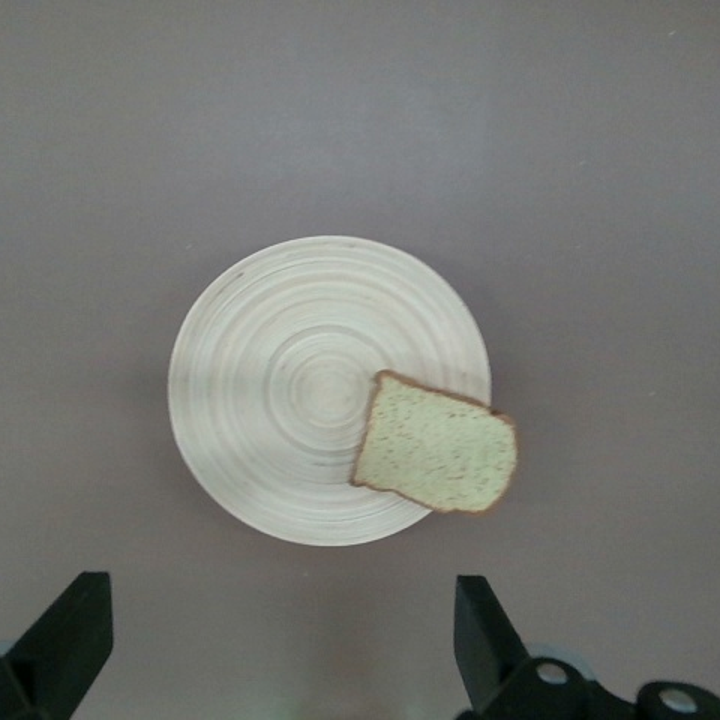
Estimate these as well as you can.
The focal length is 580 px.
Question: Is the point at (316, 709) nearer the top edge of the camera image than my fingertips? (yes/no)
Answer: No.

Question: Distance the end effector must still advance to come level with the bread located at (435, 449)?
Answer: 370 millimetres or so.

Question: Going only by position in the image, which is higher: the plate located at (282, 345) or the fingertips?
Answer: In the image, the plate located at (282, 345) appears higher than the fingertips.

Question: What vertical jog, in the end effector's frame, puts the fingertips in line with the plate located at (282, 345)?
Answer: For the arm to point straight at the plate located at (282, 345), its up/down shift in the tool frame is 47 millimetres up.

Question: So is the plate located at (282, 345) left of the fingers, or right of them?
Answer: I'm going with left.

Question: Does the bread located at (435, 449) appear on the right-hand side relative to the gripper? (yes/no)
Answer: Yes

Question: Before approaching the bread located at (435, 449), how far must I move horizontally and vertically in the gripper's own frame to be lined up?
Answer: Move the gripper 114 millimetres right and 47 millimetres down.

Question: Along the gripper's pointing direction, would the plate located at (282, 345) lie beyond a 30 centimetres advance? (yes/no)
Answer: Yes

